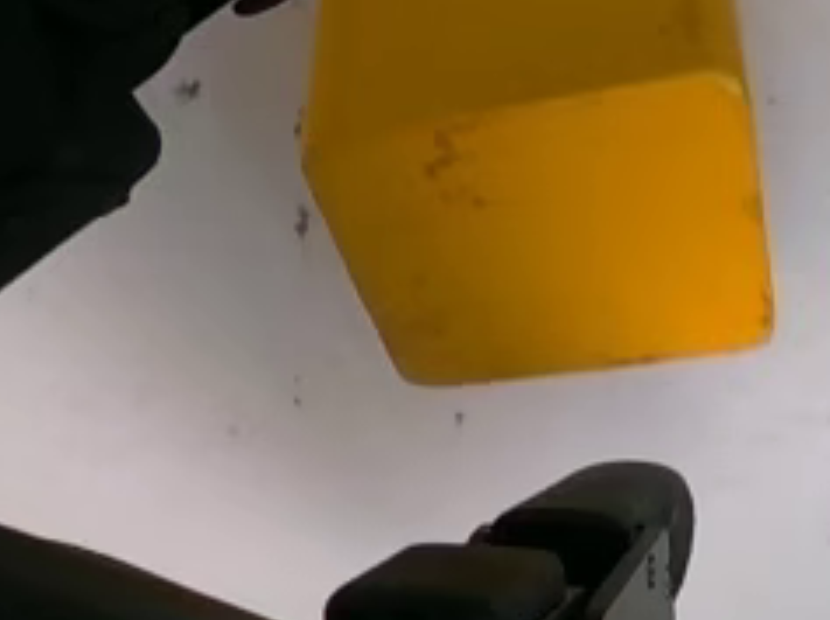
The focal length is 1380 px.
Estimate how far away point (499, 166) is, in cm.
14.6
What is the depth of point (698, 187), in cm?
14.5
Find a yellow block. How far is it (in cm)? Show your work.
Position in the image: (548, 138)
Edges: (304, 131), (744, 66)
Span in the image = √((744 - 304)² + (131 - 66)²) = 445 px
Real span ≈ 4.6 cm
Distance from the camera = focal length · real span / span in the image = 1380 · 4.6 / 445 = 14.3 cm
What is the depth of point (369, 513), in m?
0.306
